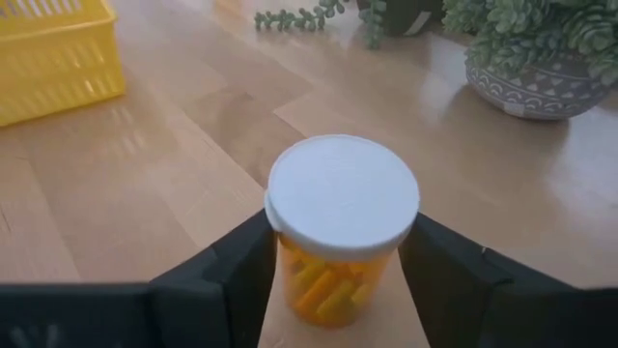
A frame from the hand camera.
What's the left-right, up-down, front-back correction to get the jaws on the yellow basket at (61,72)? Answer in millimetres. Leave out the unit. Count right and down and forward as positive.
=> -166, -46, +109
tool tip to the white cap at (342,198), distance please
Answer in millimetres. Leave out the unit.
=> 25
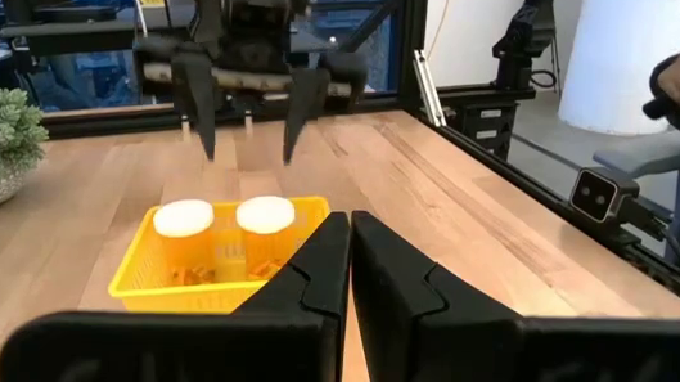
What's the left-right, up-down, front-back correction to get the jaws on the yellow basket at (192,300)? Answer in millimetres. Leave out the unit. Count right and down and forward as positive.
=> -85, +119, +117
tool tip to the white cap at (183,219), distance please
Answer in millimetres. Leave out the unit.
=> 236
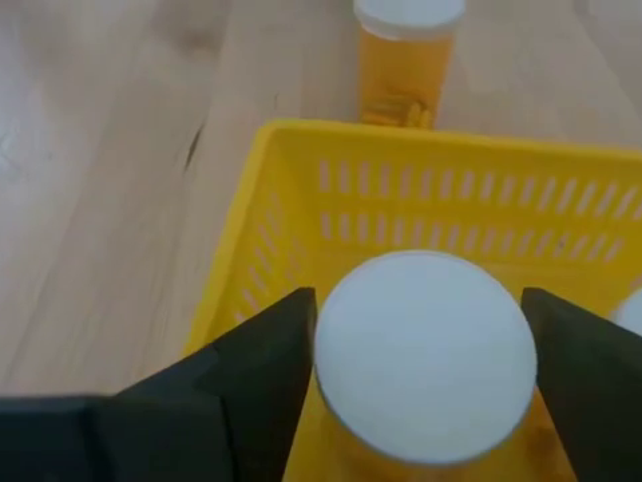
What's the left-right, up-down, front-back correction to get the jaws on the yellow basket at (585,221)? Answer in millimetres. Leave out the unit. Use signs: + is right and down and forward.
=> +63, -6, +56
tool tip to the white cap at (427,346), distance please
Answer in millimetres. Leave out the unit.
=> 21
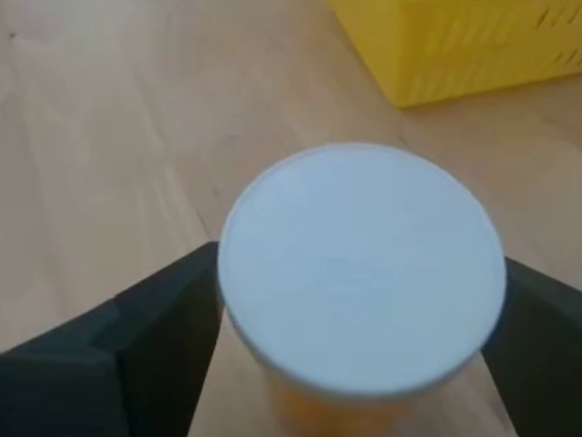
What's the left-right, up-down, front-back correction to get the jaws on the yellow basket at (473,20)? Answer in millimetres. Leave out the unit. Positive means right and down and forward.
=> +46, -58, +66
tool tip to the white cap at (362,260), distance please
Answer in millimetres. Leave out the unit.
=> 38
